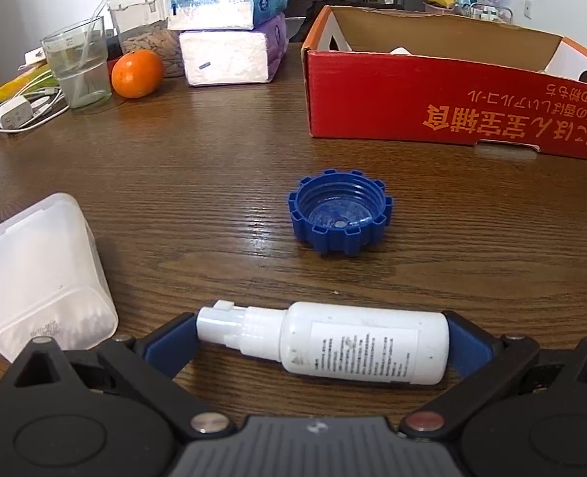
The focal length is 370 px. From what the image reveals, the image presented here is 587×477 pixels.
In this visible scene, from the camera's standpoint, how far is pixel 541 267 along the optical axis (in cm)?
17.1

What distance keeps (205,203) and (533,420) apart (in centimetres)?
21.4

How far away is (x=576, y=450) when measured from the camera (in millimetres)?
41

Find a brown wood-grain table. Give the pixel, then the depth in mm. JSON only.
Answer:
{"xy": [203, 171], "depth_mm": 259}

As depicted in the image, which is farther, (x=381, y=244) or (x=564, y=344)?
(x=381, y=244)

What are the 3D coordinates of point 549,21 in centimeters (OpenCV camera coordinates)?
(107.6, -92.0, 107.9)

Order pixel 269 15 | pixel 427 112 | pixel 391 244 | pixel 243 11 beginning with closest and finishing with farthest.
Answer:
pixel 391 244
pixel 427 112
pixel 243 11
pixel 269 15

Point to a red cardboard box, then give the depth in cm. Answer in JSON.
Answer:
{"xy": [468, 103], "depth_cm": 23.5}

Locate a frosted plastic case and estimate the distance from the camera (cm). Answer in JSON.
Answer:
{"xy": [44, 275], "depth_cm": 14.4}

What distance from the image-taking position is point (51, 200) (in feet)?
0.582

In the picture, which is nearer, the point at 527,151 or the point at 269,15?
the point at 527,151

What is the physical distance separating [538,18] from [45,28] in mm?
3690

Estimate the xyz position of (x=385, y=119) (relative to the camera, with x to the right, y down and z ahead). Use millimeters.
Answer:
(67, -88, 258)

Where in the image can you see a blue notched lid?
[339, 219]

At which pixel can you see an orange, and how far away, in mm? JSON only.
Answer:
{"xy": [136, 74], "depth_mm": 360}

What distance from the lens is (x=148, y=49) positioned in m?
0.376

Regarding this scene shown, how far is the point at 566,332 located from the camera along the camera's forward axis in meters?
0.141

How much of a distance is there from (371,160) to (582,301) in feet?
0.553

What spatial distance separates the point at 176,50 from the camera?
403 mm

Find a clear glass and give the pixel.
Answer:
(76, 60)

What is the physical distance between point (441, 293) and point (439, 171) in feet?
0.349

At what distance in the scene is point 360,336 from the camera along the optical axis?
0.120 meters

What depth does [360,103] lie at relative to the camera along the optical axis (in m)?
0.251
